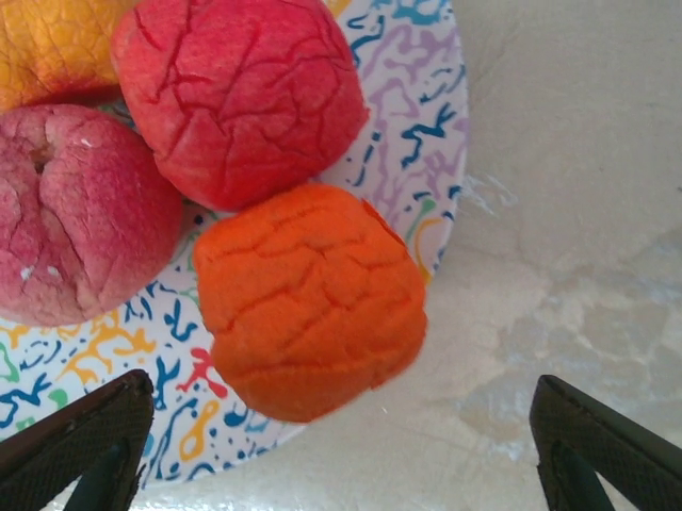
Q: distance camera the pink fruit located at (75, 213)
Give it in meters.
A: about 0.099 m
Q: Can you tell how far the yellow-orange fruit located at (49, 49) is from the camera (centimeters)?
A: about 10.7 cm
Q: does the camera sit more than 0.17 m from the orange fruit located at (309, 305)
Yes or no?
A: no
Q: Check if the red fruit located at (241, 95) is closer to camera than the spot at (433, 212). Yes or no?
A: yes
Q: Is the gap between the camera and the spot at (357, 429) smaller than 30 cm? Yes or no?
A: yes
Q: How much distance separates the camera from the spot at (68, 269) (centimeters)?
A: about 10.1 cm
